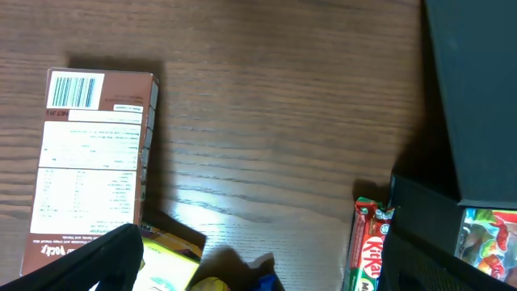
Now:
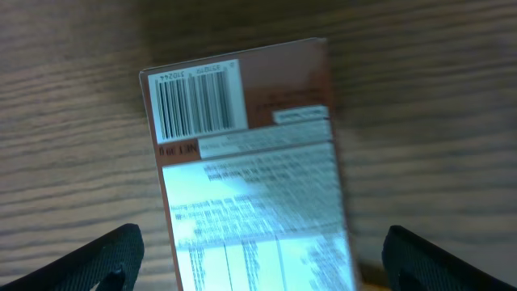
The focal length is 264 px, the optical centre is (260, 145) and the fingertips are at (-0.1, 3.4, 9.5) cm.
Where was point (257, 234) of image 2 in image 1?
[87, 166]
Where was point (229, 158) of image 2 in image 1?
[83, 122]
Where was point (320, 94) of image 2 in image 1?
[141, 100]
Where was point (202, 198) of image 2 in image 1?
[62, 141]
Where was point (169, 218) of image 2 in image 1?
[40, 149]
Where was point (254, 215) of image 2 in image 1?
[88, 155]
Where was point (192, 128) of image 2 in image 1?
[68, 104]
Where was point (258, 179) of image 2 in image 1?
[95, 136]
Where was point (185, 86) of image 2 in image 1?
[71, 81]
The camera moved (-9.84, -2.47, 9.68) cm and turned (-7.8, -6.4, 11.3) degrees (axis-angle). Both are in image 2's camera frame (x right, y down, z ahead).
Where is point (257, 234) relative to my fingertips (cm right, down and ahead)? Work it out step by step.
Match in image 1: (87, 166)
Lens distortion: small
With the camera's turn undone = (87, 166) rotated by (7.8, 6.4, -11.3) degrees = (131, 158)
Disparity in x = 131 − 257 = -126 px
Pixels from centre = 131 − 260 = -129 px
Depth = (focal length × move right − pixels from centre × move ahead) ÷ disparity = (264 × (-9.84) − (-129) × 9.68) ÷ (-126) = (-2597.76 − (-1248.72)) ÷ (-126) = -1349.04 ÷ (-126) = 10.7 cm
Right of the camera = (x − centre x) × depth ÷ focal length = (257 − 260) × 10.7 ÷ 264 = -0.1 cm
Down from the camera = (y − centre y) × depth ÷ focal length = (234 − 145) × 10.7 ÷ 264 = 3.6 cm
From the fingertips = (right, down, depth) − fingertips = (-0.1, 3.6, 10.7) − (-0.1, 3.4, 9.5) = (0.0, 0.2, 1.2) cm
Between the fingers? maybe
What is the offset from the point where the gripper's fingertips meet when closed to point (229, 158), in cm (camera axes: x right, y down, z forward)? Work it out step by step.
Match in image 1: (83, 122)
Lens distortion: small
With the camera's turn undone = (83, 122) rotated by (7.8, 6.4, -11.3) degrees = (117, 119)
Disparity in x = 117 − 229 = -112 px
Pixels from centre = 117 − 260 = -143 px
Depth = (focal length × move right − pixels from centre × move ahead) ÷ disparity = (264 × (-9.84) − (-143) × 9.68) ÷ (-112) = (-2597.76 − (-1384.24)) ÷ (-112) = -1213.52 ÷ (-112) = 10.8 cm
Right of the camera = (x − centre x) × depth ÷ focal length = (229 − 260) × 10.8 ÷ 264 = -1.3 cm
Down from the camera = (y − centre y) × depth ÷ focal length = (158 − 145) × 10.8 ÷ 264 = 0.5 cm
From the fingertips = (right, down, depth) − fingertips = (-1.3, 0.5, 10.8) − (-0.1, 3.4, 9.5) = (-1.2, -2.9, 1.3) cm
Between the fingers? no
